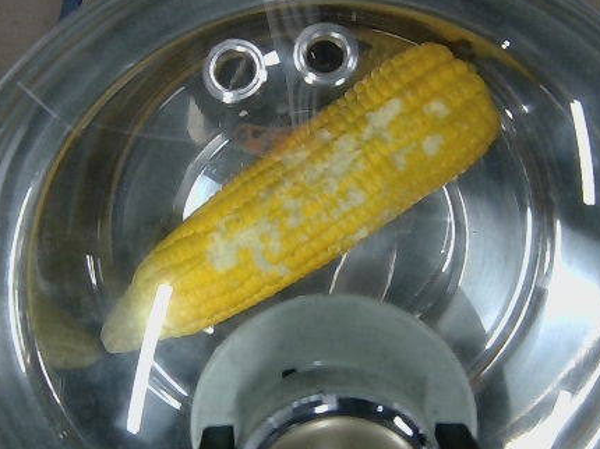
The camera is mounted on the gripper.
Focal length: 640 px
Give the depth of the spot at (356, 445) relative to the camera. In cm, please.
13.8 centimeters.
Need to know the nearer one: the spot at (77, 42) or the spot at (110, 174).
The spot at (77, 42).
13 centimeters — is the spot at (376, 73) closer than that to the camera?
No.
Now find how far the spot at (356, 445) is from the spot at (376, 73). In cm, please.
13.4 centimeters.
